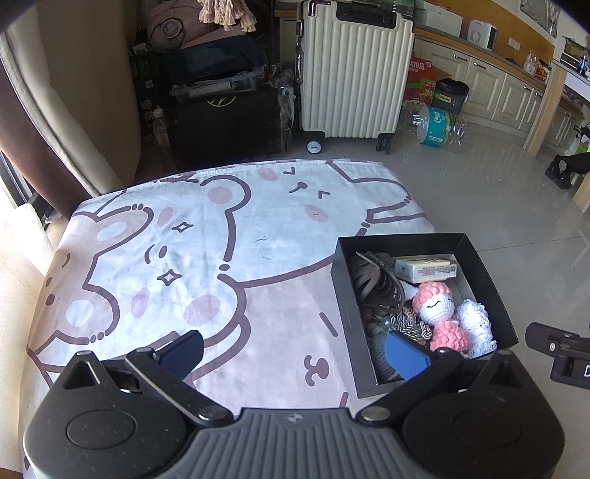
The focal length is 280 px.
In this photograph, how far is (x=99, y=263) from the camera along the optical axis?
0.382 m

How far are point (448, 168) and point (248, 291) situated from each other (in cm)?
95.8

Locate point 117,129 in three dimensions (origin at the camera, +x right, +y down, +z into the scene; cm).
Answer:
(-48.2, -38.3, 56.6)

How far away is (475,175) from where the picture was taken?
899mm

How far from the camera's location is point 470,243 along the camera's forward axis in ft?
1.083

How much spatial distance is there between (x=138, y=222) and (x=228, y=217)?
0.174m

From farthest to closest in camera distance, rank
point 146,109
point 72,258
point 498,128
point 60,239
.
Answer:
point 498,128, point 146,109, point 60,239, point 72,258

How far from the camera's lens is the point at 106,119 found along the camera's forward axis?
486 mm

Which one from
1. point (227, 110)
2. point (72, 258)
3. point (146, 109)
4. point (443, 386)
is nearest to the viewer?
point (443, 386)

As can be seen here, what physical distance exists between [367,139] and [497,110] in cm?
123.1

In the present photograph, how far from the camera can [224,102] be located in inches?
26.17

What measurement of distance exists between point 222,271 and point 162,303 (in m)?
0.096

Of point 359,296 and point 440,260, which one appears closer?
point 359,296

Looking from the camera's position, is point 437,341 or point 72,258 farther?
point 72,258

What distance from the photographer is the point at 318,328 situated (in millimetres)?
325

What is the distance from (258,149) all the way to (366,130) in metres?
0.387

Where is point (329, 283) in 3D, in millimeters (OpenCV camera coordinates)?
(47, 19, 364)

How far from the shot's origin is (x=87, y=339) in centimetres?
30.0

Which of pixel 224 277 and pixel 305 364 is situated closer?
pixel 305 364

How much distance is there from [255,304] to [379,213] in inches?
10.44

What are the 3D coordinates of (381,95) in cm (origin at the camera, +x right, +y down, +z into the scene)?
(28.9, -57.3, 74.5)

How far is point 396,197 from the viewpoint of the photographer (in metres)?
0.488

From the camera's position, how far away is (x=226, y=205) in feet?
1.507
